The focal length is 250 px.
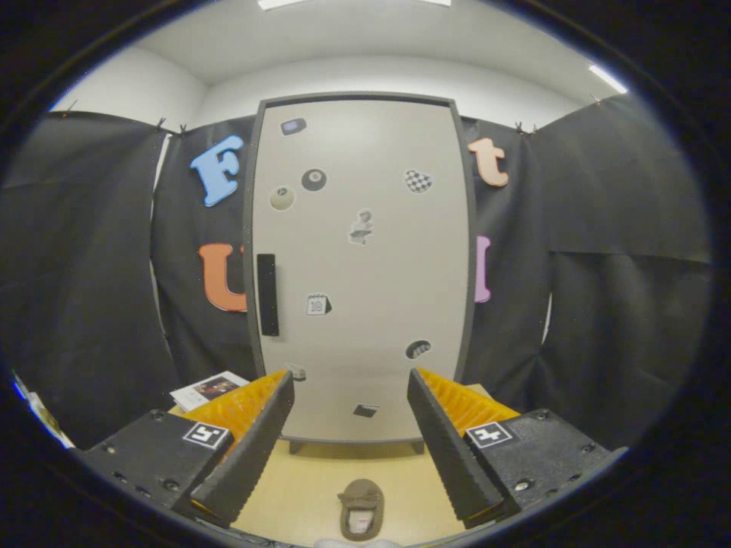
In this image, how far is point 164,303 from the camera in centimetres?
83.6

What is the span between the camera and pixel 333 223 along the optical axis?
1.307 feet

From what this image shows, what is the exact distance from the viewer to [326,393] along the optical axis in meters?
0.423

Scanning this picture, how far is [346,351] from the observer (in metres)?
0.417

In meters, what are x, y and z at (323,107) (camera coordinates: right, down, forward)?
(-0.075, -0.384, 0.374)

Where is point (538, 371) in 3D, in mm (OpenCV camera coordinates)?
(861, 531, 870)

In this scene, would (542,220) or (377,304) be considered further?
(542,220)

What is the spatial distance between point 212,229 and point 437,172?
91.2cm

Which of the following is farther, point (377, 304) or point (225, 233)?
point (225, 233)

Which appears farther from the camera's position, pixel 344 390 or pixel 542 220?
pixel 542 220

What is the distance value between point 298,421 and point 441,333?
37.2 cm

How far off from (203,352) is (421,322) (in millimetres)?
965

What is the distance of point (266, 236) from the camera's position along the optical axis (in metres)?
0.400

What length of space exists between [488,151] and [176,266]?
1.497m

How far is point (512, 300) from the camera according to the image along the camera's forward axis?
35.61 inches

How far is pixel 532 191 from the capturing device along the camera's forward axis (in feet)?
2.844

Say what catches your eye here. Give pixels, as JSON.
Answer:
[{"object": "shoe", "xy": [360, 508]}]

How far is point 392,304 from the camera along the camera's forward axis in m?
0.410
